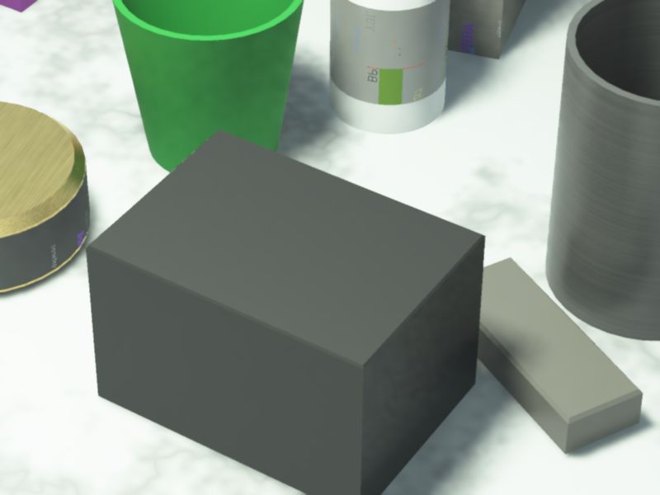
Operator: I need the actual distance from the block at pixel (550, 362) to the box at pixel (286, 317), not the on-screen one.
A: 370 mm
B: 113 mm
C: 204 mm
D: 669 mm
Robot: B
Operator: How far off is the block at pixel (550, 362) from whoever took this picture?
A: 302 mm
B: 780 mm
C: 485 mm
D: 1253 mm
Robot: B
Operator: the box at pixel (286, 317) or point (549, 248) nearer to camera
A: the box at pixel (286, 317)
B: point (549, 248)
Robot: A
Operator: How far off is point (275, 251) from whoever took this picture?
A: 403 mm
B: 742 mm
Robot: B
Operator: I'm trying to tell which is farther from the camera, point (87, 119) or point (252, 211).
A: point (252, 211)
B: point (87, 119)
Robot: B
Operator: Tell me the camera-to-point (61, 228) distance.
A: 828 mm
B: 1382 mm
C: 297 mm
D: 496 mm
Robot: A
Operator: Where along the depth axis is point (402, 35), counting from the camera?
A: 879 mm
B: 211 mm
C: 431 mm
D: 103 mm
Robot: A
